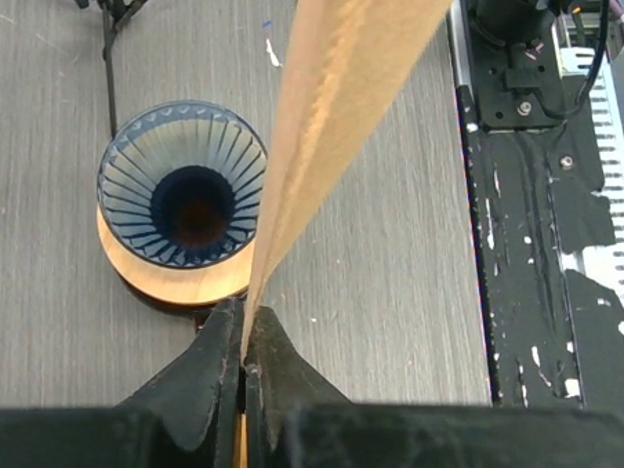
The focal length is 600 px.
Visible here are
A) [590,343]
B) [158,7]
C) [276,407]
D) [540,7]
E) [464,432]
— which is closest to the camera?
[464,432]

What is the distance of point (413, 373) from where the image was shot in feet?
1.483

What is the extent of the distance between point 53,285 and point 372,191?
0.858 feet

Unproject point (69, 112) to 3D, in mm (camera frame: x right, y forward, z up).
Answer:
(-202, 481, 102)

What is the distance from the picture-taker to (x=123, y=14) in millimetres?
491

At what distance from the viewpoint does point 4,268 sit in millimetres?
444

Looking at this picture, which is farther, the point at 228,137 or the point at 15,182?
the point at 15,182

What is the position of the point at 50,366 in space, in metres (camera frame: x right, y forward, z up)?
(-0.197, 0.429, -0.100)

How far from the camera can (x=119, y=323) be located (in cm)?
44.2

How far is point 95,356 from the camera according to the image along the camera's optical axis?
0.434 metres

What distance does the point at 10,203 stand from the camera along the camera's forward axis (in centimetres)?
45.7

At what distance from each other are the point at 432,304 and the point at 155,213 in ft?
0.739

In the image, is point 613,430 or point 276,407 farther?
point 276,407

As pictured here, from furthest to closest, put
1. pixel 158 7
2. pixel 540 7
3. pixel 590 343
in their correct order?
1. pixel 158 7
2. pixel 590 343
3. pixel 540 7

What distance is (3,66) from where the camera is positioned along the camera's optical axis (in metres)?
0.486

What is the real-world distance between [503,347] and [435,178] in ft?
0.460

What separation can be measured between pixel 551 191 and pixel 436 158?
0.093m

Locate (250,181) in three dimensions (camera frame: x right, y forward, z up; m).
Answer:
(-0.037, 0.351, 0.031)

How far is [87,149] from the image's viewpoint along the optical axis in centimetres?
47.4

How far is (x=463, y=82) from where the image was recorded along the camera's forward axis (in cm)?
51.7

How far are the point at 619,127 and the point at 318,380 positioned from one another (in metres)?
0.501

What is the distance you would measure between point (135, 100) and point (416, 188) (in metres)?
0.242
